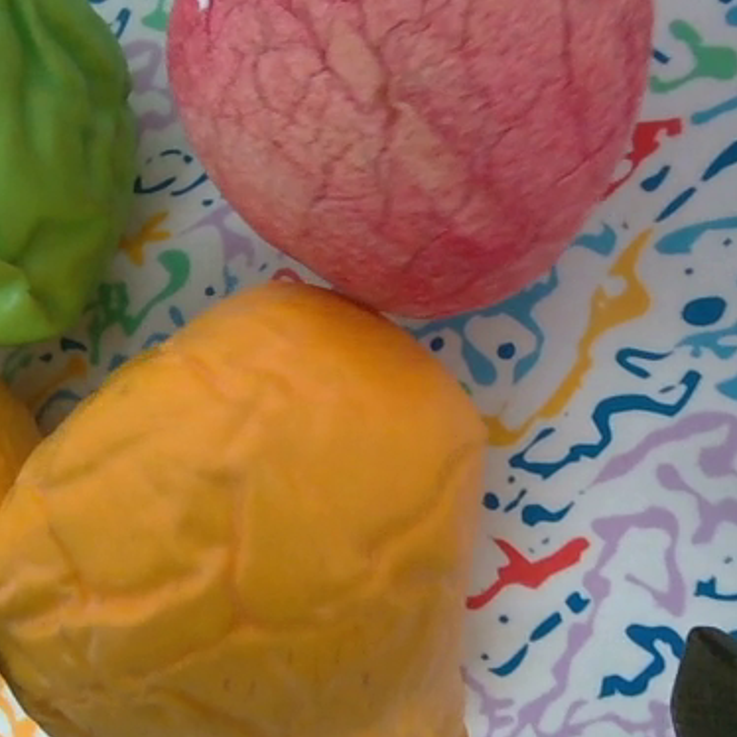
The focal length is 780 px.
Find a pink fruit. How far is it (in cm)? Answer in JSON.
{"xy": [422, 113], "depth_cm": 8.1}
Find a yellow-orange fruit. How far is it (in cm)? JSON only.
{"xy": [243, 562], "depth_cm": 7.8}
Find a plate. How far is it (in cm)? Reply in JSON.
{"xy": [726, 330], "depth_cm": 12.0}
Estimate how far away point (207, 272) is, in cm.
14.4
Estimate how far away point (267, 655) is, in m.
0.079
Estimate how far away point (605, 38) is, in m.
0.081
